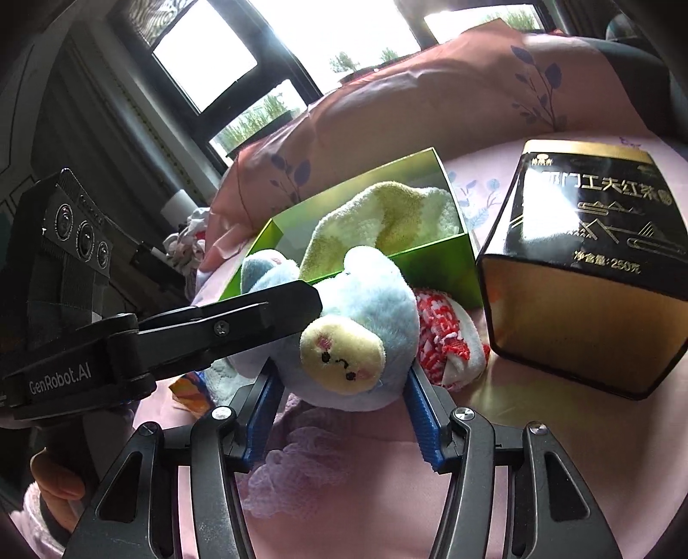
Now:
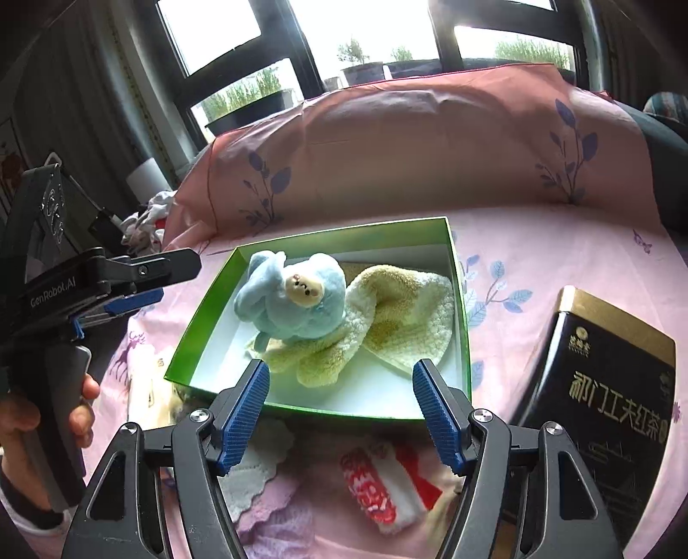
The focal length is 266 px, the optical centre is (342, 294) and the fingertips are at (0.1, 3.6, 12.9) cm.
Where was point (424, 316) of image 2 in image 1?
[433, 223]
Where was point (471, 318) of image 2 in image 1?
[476, 220]
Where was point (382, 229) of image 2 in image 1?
[384, 170]
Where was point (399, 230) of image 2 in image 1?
[398, 168]
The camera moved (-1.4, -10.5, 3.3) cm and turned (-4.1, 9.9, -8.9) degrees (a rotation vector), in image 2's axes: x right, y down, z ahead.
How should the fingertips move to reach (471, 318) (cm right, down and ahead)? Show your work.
In image 1: (476, 220)
Lens distortion: too large to triangulate
Depth ≈ 24.2 cm
Right of the camera ≈ 12.9 cm
Down from the camera ≈ 2.5 cm
From the fingertips = (right, down, depth) − fingertips = (12.9, 2.5, 24.2) − (0.1, 3.6, 12.9) = (12.8, -1.1, 11.3) cm
Between the fingers? no
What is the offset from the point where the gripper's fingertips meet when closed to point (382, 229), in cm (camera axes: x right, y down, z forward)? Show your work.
In image 1: (384, 170)
Lens distortion: too large to triangulate
Depth ≈ 27.3 cm
Right of the camera ≈ 4.3 cm
Down from the camera ≈ -6.9 cm
From the fingertips = (right, down, depth) − fingertips = (4.3, -6.9, 27.3) − (0.1, 3.6, 12.9) = (4.2, -10.5, 14.4) cm
Between the fingers? no
